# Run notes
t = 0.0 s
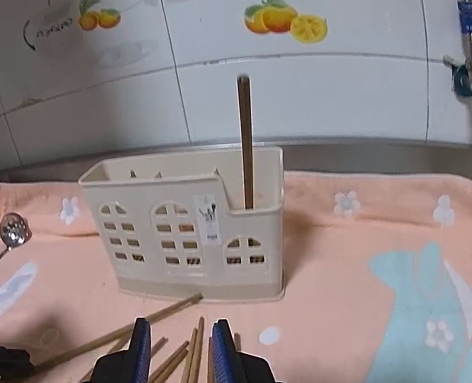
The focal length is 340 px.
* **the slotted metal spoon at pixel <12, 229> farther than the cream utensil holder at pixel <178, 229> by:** 18.1 cm
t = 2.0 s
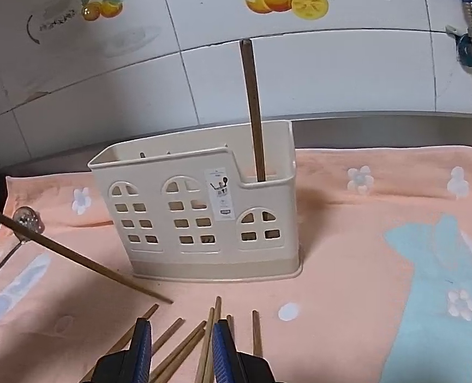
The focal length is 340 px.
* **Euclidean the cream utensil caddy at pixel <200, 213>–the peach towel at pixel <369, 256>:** 18.7 cm
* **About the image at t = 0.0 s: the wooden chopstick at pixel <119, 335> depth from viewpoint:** 30.1 cm
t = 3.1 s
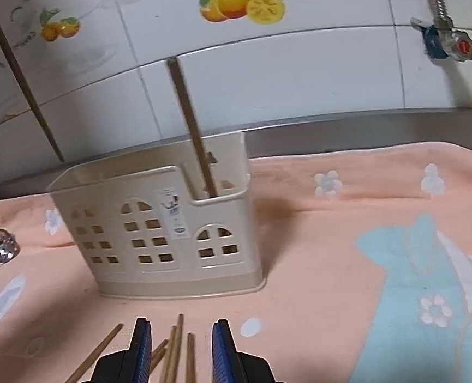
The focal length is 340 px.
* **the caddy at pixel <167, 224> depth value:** 29.1 cm
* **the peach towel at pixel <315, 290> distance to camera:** 30.7 cm
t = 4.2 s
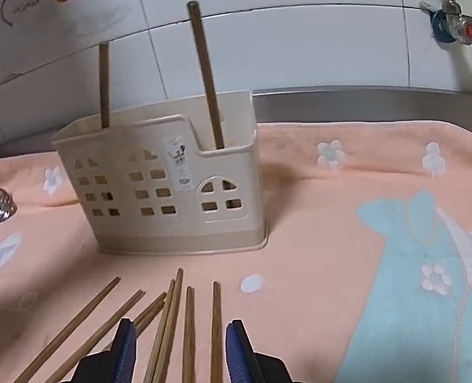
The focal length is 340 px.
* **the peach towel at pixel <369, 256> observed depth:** 29.8 cm
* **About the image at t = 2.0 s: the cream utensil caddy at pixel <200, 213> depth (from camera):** 30.6 cm
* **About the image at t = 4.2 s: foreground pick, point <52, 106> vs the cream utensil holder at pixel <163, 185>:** The cream utensil holder at pixel <163, 185>
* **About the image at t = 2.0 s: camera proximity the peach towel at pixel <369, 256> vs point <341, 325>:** Point <341, 325>
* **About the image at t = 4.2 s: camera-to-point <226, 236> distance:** 32.3 cm
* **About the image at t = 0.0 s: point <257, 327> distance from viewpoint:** 30.3 cm
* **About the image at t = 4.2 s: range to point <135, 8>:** 38.7 cm
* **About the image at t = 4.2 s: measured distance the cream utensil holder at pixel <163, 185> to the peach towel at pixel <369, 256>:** 20.5 cm
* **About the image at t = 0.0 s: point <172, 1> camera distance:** 37.9 cm
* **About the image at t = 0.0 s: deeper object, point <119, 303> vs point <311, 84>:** Point <311, 84>
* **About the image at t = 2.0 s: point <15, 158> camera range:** 54.3 cm
